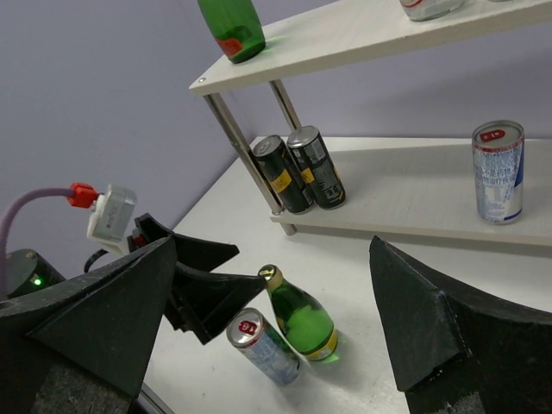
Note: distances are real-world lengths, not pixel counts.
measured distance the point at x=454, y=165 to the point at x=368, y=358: 339 millimeters
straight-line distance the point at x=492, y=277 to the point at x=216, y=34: 510 millimeters
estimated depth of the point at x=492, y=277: 471 millimeters
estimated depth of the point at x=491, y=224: 457 millimeters
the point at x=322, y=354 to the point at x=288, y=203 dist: 262 millimeters
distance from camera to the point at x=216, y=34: 458 millimeters
